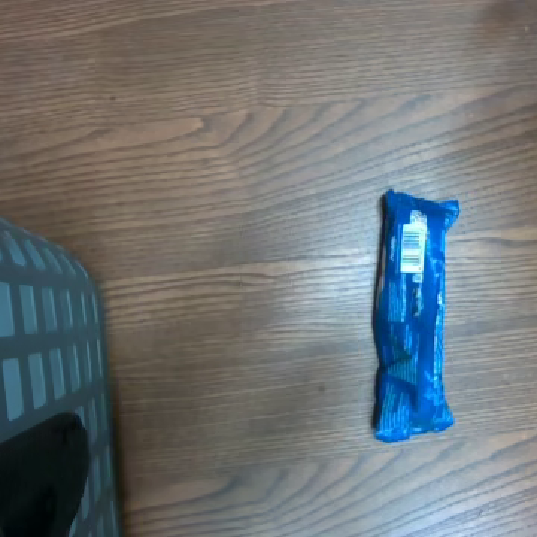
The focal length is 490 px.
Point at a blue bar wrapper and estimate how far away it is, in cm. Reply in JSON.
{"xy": [412, 410], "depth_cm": 36.7}
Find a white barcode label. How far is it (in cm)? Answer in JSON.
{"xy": [412, 230], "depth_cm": 36.9}
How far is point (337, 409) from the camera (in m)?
0.385
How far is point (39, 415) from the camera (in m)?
0.237
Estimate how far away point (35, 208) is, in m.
0.381
